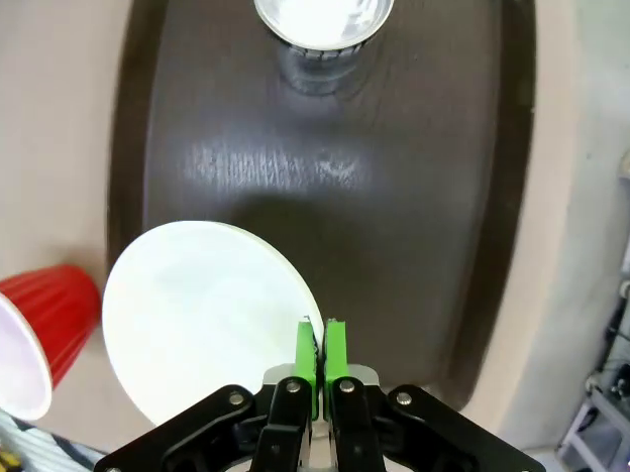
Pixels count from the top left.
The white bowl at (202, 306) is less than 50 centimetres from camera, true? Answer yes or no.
yes
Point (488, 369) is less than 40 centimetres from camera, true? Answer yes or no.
yes
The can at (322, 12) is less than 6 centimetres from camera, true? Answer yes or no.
no
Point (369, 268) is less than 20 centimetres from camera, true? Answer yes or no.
no
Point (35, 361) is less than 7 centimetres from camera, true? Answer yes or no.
no
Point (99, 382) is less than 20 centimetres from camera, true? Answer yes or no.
no
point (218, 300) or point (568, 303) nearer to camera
point (218, 300)
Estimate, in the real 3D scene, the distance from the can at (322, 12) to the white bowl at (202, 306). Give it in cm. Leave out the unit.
15.2
